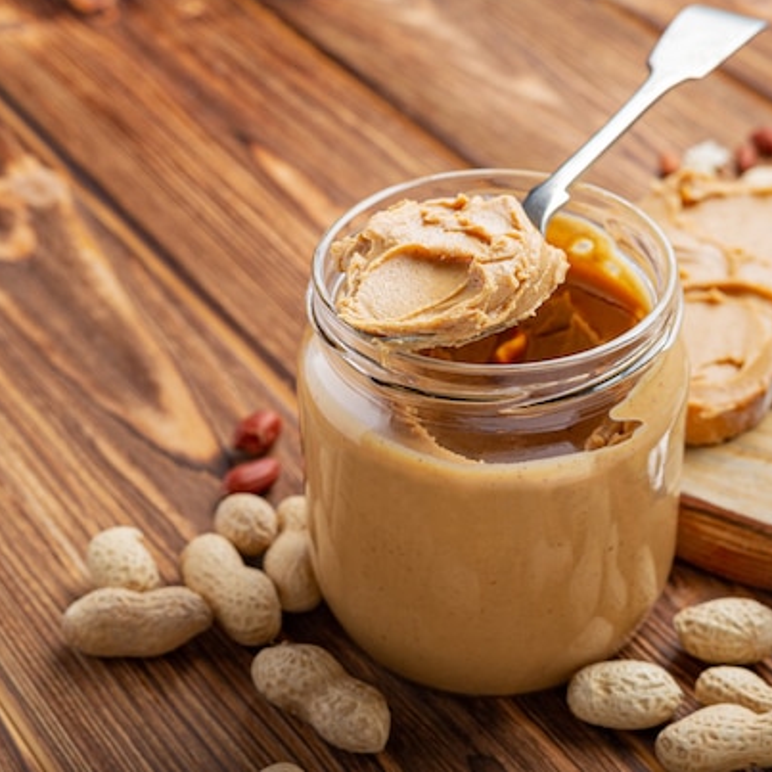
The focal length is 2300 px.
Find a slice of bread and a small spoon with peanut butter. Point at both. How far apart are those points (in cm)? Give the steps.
Slice of bread: pixel (755, 290), depth ≈ 59.7 cm
Small spoon with peanut butter: pixel (500, 232), depth ≈ 47.7 cm
Difference across the image ≈ 6.7 cm
Depth difference = 59.7 - 47.7 = 12.0 cm
Straight-line distance = sqrt(difference across the image^2 + depth difference^2) = sqrt(6.7^2 + 12.0^2) = 13.7 cm
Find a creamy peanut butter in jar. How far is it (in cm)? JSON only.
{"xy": [499, 458], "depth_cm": 47.8}
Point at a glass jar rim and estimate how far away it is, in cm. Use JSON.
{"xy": [479, 372], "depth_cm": 46.5}
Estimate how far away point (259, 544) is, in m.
0.55
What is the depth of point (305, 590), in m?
0.54
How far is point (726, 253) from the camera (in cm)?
60.9
